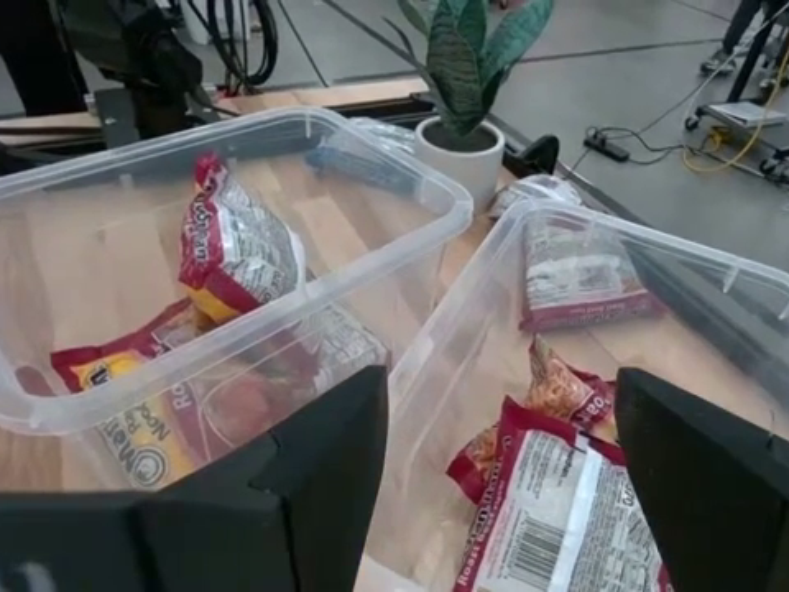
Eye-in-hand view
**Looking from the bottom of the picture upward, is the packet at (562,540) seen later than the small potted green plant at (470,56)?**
No

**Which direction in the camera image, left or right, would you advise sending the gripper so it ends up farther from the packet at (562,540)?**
Left

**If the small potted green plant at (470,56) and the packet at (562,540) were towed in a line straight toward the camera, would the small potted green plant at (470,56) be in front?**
No

